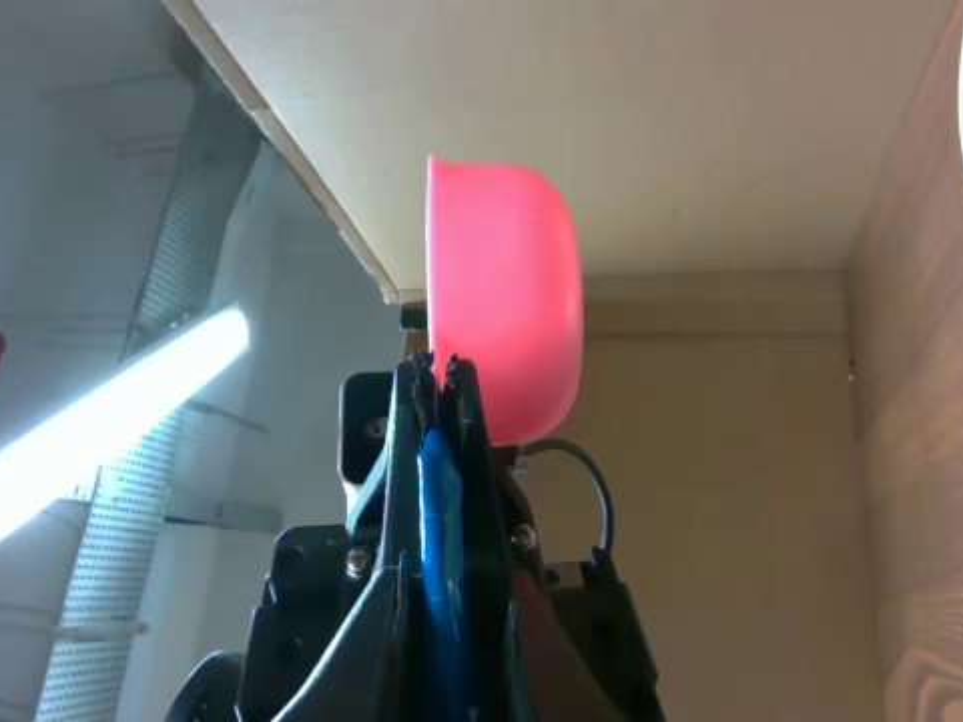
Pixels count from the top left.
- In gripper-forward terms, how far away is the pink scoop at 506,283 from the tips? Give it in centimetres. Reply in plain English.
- The approach-axis offset between the TCP and the pink scoop at 506,283 is 5cm.
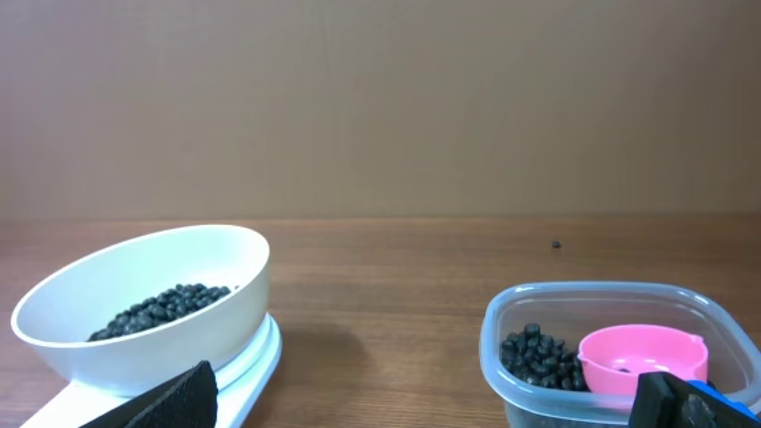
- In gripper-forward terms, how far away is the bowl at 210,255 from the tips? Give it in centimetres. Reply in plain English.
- The approach-axis offset between the TCP and the bowl at 210,255 is 28cm.
